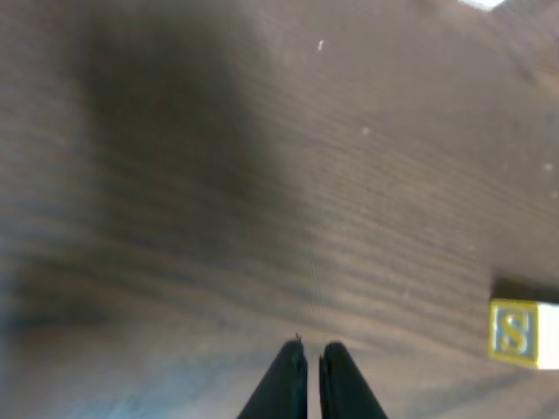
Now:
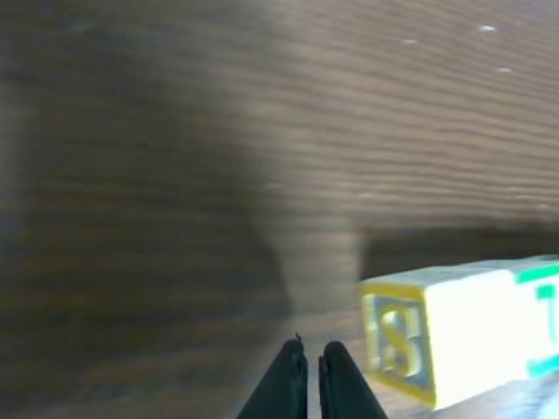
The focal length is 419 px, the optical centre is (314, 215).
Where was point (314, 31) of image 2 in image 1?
[458, 153]
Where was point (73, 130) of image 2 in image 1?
[352, 181]
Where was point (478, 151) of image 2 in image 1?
[533, 241]
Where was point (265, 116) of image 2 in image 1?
[429, 193]
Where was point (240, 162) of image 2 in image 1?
[415, 215]
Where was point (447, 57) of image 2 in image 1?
[524, 180]
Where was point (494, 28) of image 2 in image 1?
[553, 168]
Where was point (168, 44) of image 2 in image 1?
[395, 148]
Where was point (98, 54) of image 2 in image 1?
[367, 147]
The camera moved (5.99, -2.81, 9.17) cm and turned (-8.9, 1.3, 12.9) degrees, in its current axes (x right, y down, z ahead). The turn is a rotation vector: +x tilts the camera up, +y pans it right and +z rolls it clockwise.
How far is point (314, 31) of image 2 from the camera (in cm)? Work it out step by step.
In image 1: (458, 153)
Lens distortion: small
With the camera's turn undone = (458, 153) rotated by (8.9, -1.3, -12.9) degrees = (428, 54)
Disparity in x = 428 - 314 = 114 px
Pixels from centre = 428 - 314 = 114 px
Depth = (focal length · move right - pixels from centre · move ahead) / disparity = (419 · 5.99 - 114 · 9.17) / 114 = (2509.81 - 1045.38) / 114 = 1464.43 / 114 = 12.8 cm
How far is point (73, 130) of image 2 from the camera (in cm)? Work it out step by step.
In image 1: (352, 181)
Lens distortion: small
With the camera's turn undone = (352, 181) rotated by (8.9, -1.3, -12.9) degrees = (327, 108)
Disparity in x = 327 - 73 = 254 px
Pixels from centre = 327 - 314 = 13 px
Depth = (focal length · move right - pixels from centre · move ahead) / disparity = (419 · 5.99 - 13 · 9.17) / 254 = (2509.81 - 119.21) / 254 = 2390.6 / 254 = 9.4 cm
